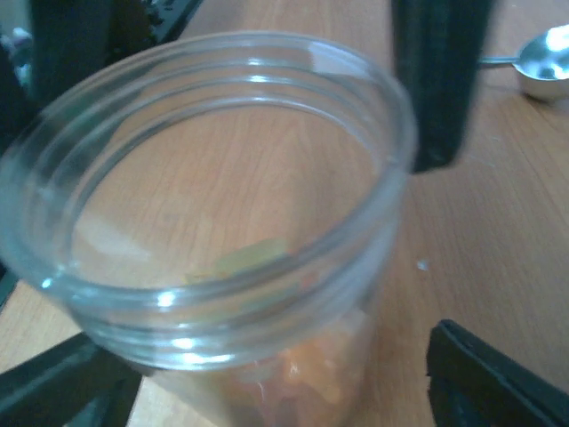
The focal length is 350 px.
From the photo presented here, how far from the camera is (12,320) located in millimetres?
162

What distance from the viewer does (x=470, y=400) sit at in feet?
0.230

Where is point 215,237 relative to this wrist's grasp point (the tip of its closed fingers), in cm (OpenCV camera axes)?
(-3.9, -2.0, 9.7)

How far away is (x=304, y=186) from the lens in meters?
0.217

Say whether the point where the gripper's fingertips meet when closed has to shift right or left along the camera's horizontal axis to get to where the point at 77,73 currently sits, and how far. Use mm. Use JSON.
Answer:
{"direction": "left", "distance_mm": 46}

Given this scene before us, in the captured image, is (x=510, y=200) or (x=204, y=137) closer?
(x=510, y=200)

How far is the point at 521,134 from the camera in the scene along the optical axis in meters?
0.255

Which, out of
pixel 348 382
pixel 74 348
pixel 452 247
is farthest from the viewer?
pixel 452 247

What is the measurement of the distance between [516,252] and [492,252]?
0.044 ft

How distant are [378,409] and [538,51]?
30.4cm

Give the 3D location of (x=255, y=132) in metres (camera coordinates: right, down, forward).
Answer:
(-0.021, -0.057, 0.251)

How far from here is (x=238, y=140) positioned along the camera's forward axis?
0.246 m

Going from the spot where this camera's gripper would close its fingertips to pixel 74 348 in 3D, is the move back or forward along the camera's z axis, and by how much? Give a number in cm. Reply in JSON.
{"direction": "back", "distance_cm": 2.9}

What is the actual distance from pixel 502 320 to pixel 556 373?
0.027 meters

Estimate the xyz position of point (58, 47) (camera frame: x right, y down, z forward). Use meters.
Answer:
(-0.047, -0.034, 0.071)

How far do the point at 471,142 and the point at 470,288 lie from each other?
12.3cm

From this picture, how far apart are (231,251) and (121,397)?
0.353 ft

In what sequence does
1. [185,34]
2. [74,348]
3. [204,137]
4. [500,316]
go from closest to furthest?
1. [74,348]
2. [500,316]
3. [204,137]
4. [185,34]

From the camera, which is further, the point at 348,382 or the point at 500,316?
the point at 500,316

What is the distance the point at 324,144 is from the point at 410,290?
0.116 meters

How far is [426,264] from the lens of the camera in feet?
0.600

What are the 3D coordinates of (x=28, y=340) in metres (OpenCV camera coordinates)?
(-0.116, 0.058, 0.156)

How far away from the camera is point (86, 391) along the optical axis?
6.6 centimetres

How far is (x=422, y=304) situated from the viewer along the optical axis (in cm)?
16.8

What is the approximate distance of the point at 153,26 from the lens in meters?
0.359

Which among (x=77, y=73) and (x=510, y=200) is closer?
(x=77, y=73)

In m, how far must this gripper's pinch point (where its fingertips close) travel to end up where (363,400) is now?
0.070
